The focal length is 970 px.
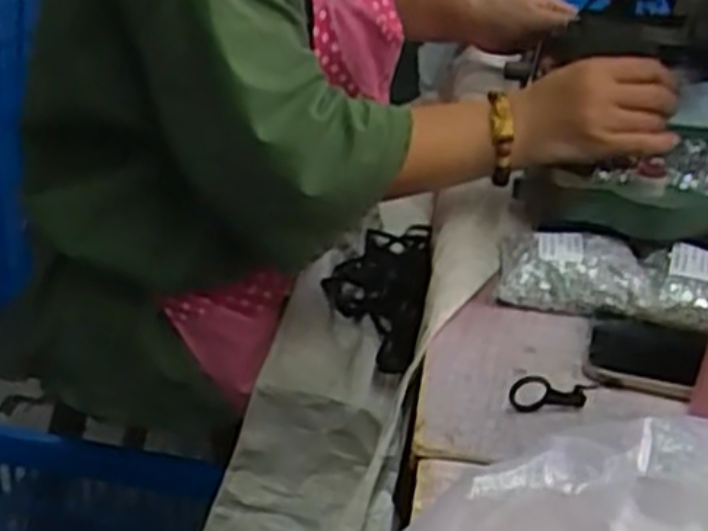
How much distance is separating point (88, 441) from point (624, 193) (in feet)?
2.08

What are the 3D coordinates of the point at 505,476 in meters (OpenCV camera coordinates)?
(0.062, 0.086, 0.399)

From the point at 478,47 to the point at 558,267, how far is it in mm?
470

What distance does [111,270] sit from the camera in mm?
865

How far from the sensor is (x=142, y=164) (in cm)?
79.1

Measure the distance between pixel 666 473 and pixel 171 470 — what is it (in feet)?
2.24

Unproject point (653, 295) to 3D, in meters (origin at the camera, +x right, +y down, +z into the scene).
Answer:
(0.204, 0.020, 0.668)

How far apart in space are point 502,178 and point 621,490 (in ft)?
1.28

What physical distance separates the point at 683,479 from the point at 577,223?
327mm

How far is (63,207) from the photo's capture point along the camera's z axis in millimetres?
862

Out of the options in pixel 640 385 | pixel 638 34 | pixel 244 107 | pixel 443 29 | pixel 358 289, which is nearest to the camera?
pixel 640 385

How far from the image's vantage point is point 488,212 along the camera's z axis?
81.8cm

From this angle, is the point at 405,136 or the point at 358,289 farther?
the point at 358,289

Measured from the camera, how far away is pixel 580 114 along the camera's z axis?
2.344 feet

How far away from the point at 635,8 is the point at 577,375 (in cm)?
40.7

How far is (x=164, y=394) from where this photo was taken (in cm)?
92.3

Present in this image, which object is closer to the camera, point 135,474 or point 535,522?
point 535,522

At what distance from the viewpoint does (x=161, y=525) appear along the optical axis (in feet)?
3.22

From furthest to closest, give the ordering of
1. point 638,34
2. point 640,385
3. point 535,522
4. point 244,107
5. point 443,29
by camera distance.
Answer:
point 443,29 > point 638,34 > point 244,107 > point 640,385 > point 535,522

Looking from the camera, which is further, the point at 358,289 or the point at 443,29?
the point at 443,29

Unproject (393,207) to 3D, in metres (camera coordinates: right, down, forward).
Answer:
(0.042, -0.061, 1.035)

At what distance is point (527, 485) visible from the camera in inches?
15.69

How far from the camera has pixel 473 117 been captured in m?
0.74
